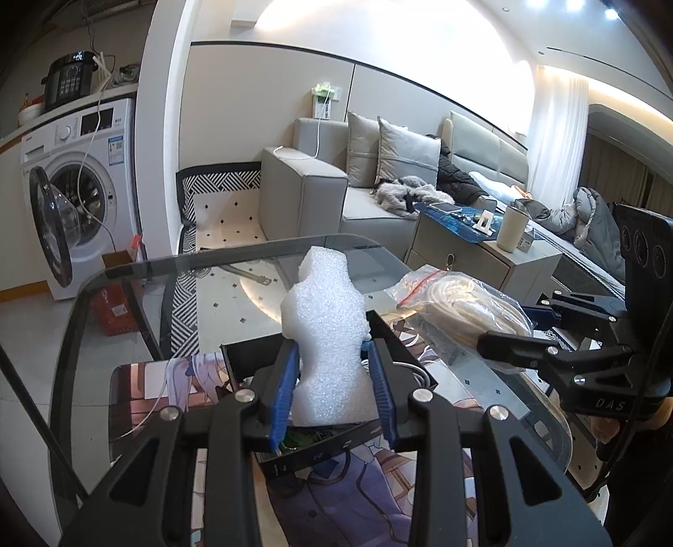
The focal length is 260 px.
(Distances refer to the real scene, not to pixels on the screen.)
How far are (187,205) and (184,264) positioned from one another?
3.712ft

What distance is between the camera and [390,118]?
1.57m

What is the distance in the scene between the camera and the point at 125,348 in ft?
0.86

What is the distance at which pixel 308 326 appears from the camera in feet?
0.37

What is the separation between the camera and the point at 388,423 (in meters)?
0.07

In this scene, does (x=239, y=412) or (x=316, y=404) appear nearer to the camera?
(x=239, y=412)

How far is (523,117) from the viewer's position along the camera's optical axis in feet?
7.03

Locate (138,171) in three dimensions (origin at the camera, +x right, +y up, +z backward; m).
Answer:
(-0.762, 0.421, -0.722)

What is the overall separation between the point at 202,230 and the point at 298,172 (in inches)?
36.70

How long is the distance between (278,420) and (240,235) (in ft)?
5.15

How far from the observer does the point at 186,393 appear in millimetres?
238

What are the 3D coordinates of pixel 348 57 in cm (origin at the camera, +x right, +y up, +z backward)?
(9.1, 143.6, -120.6)

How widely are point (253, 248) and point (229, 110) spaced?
3.843ft

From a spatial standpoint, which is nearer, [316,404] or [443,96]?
[316,404]

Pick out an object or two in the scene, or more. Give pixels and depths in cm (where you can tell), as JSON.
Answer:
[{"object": "printed mat", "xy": [177, 383], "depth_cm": 24.4}, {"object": "washing machine", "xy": [80, 168]}, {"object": "grey sofa", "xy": [337, 185], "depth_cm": 90.2}, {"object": "glass counter", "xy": [236, 269]}]

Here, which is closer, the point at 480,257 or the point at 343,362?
the point at 343,362

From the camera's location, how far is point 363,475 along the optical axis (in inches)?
7.84

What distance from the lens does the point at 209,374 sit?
0.27m
